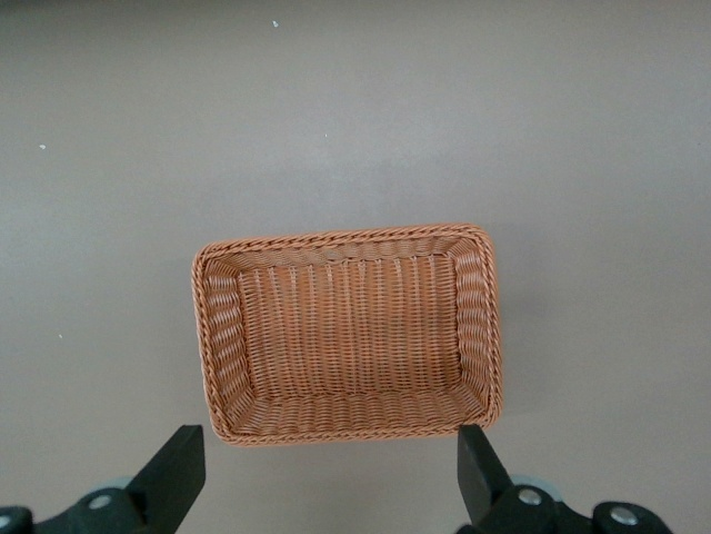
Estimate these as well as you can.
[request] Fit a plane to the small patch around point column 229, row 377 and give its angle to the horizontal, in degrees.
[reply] Roughly 70°
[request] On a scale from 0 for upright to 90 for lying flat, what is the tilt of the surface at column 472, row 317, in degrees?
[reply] Roughly 18°
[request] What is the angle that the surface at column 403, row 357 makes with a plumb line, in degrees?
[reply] Roughly 89°
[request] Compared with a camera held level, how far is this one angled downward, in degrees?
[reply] Roughly 86°
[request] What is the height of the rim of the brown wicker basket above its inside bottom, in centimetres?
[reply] Roughly 6.7 cm
